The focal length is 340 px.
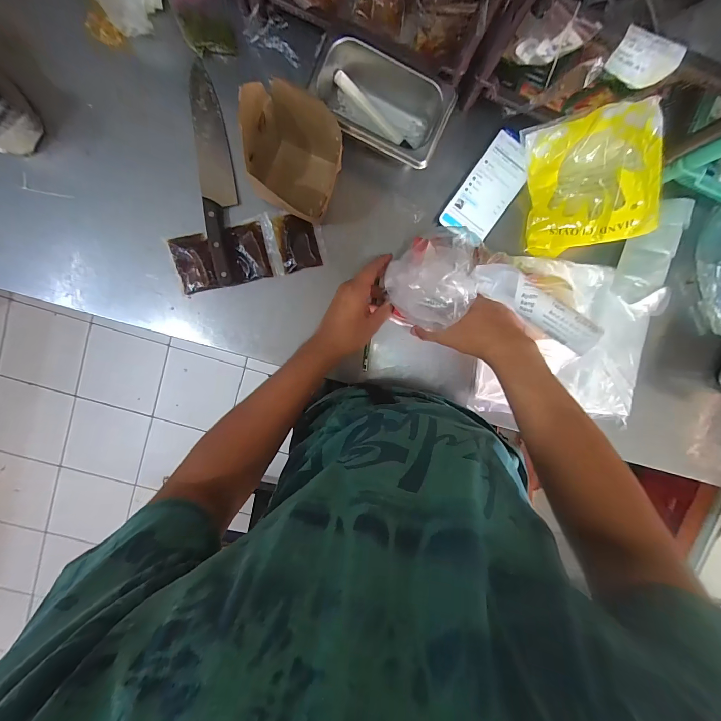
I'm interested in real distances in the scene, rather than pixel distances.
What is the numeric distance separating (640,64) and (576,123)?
0.290 feet

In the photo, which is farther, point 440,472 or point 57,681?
point 440,472

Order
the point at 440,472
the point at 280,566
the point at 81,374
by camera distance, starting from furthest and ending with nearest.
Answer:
1. the point at 81,374
2. the point at 440,472
3. the point at 280,566

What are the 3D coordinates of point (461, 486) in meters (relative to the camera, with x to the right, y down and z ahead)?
(0.082, 0.103, 0.276)

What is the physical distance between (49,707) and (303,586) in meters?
0.109

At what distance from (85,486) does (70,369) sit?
0.571 m

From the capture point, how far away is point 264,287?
0.504 metres

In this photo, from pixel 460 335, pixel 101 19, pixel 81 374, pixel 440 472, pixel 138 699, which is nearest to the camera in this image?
pixel 138 699

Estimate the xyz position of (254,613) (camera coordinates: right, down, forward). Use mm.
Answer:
(-53, 127, 170)

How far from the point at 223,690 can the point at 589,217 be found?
1.907 feet

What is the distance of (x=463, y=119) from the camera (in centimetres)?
49.3

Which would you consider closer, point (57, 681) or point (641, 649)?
point (57, 681)

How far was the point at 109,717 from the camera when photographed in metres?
0.138

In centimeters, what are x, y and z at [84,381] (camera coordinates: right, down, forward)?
(-115.9, 8.6, 142.1)

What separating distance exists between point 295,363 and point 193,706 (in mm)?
292

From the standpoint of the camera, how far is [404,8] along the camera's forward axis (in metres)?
0.440

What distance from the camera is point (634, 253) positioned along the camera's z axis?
0.501 m

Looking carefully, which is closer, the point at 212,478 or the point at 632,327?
the point at 212,478

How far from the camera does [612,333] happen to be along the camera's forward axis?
1.664 ft

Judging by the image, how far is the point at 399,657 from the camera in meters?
0.163

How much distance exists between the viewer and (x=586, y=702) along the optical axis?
0.512 feet

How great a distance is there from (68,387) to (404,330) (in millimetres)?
1585

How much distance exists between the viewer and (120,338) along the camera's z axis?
1375mm
